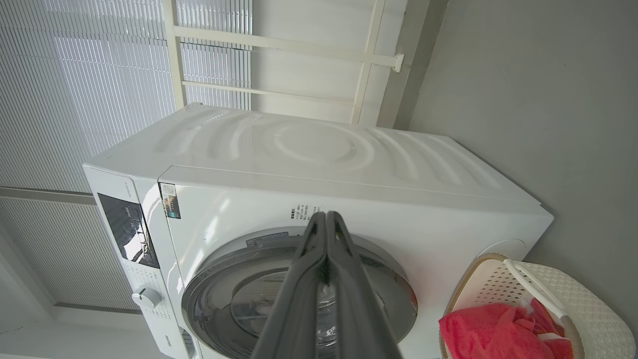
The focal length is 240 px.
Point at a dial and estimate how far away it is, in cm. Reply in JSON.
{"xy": [144, 297], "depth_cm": 49.3}
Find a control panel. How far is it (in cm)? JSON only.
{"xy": [126, 229], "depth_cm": 43.1}
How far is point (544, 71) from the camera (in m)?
0.475
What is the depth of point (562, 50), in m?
0.437
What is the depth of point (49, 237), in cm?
150.3
